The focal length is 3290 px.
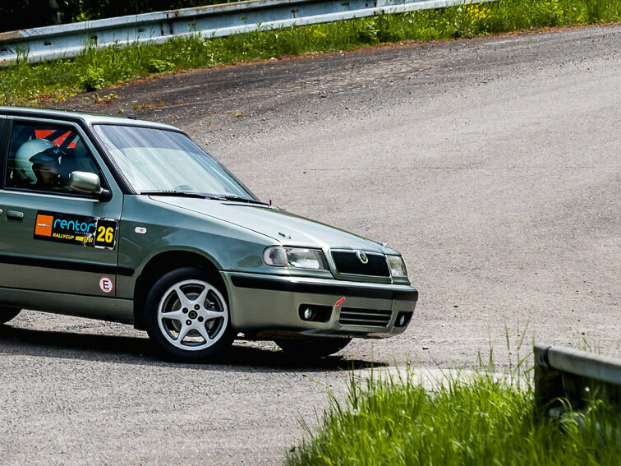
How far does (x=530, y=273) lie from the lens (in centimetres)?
2654

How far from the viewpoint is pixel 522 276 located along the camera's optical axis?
26403mm

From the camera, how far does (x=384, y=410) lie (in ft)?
47.9

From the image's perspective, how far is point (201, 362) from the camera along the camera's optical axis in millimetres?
21660

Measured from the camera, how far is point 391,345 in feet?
76.9

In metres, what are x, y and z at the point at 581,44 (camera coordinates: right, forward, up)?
(3.74, 45.40, 2.60)

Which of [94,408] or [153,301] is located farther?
[153,301]

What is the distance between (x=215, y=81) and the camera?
43.1m

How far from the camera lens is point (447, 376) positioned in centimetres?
1726

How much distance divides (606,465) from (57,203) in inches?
452

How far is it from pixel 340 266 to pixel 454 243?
6.85 meters

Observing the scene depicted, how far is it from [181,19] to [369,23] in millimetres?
3022

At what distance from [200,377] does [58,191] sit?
9.87ft

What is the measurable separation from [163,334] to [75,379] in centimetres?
186

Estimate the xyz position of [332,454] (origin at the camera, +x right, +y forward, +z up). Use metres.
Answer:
(0.09, 13.91, -0.93)

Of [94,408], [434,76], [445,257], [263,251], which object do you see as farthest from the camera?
[434,76]

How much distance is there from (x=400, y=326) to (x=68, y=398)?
160 inches

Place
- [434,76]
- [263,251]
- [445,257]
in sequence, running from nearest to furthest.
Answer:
[263,251] → [445,257] → [434,76]

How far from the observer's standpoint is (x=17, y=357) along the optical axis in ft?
71.1

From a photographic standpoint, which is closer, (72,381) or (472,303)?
(72,381)

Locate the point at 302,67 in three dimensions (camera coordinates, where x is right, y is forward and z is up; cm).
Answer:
(-11, 4444, 223)

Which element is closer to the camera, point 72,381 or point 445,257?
point 72,381

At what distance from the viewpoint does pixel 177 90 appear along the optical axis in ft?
138
